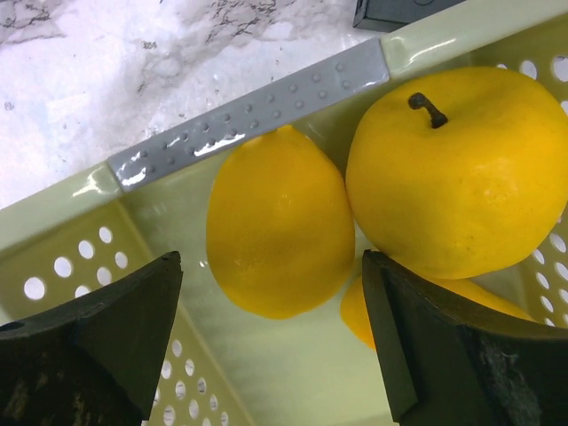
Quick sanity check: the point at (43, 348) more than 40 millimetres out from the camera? yes
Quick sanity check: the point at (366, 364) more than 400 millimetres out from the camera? no
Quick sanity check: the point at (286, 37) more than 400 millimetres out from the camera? no
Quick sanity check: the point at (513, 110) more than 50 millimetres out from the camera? yes
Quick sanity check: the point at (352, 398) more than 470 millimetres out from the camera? no
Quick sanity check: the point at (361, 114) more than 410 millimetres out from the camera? no
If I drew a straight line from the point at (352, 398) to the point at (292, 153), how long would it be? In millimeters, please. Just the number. 182
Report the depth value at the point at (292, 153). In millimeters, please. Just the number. 128
